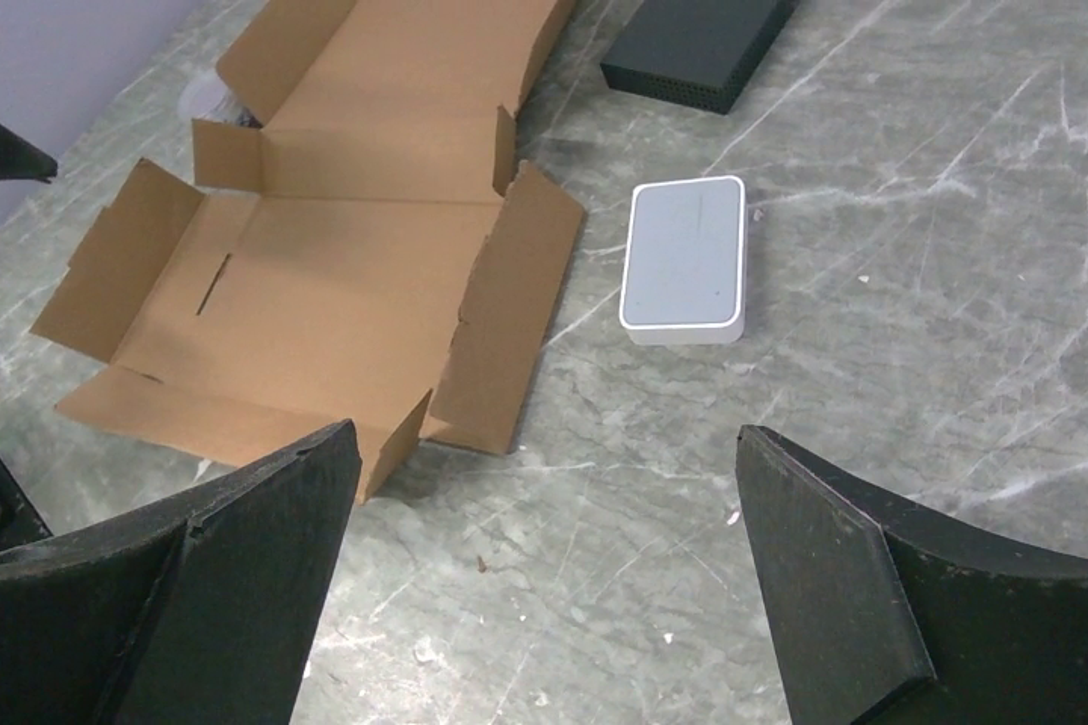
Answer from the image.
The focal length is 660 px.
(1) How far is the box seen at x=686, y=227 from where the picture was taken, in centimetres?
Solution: It's 39.4 cm away.
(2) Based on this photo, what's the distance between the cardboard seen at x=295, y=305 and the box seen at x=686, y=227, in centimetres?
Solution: Roughly 30.9 cm.
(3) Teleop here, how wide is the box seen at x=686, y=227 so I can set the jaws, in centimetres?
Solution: It measures about 6.9 cm.
